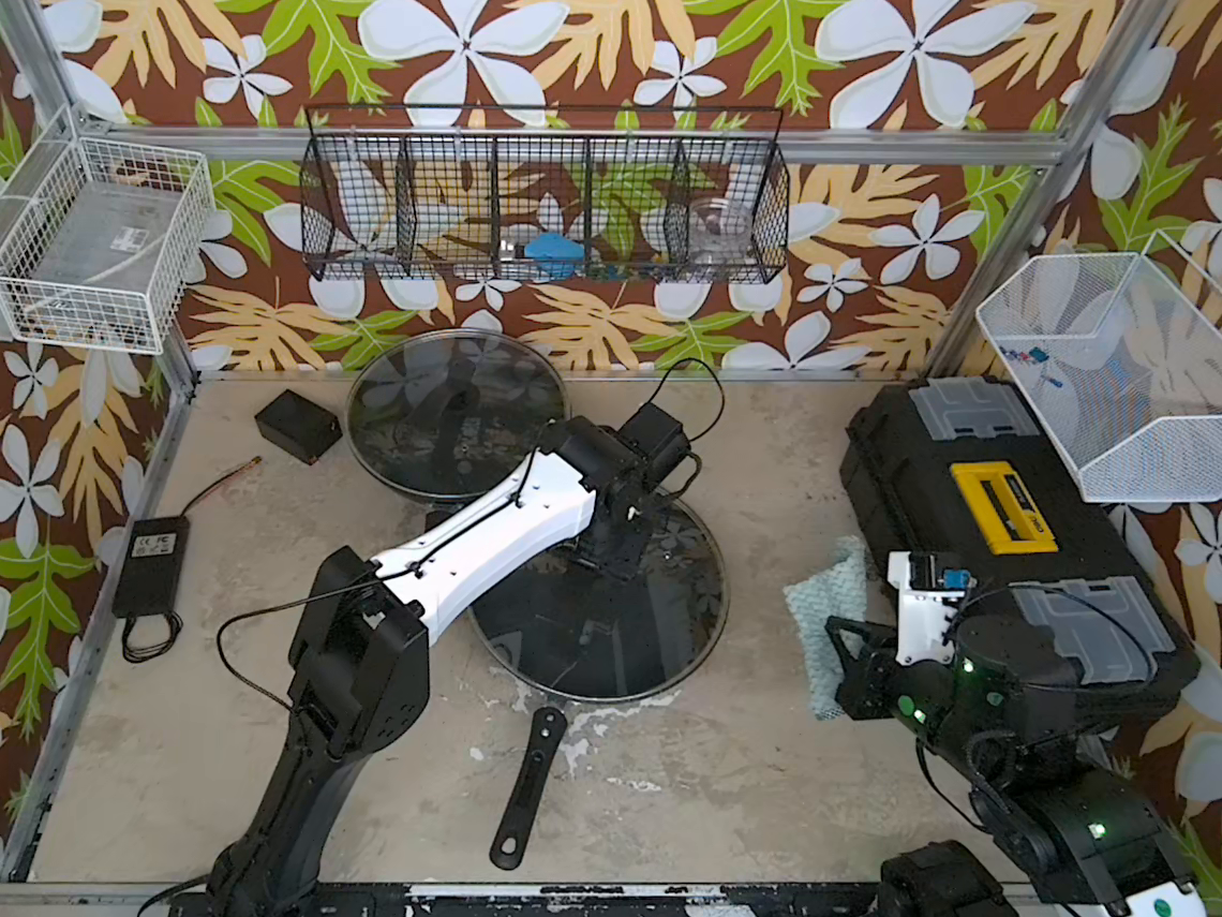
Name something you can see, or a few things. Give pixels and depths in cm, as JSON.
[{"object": "glass lid with steel rim", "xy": [585, 631], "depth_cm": 94.2}, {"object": "black yellow tool case", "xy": [963, 468], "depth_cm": 89.7}, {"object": "blue object in basket", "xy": [557, 254], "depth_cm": 95.9}, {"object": "red black adapter cable", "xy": [177, 636], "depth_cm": 95.5}, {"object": "small black battery box", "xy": [304, 430], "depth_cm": 110.9}, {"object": "black power adapter brick", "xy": [150, 575], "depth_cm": 98.9}]
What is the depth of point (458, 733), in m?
0.88
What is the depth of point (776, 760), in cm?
86.5
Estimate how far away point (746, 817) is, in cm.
82.9
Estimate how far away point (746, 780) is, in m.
0.85
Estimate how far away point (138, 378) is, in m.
1.14
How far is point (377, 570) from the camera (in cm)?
54.1
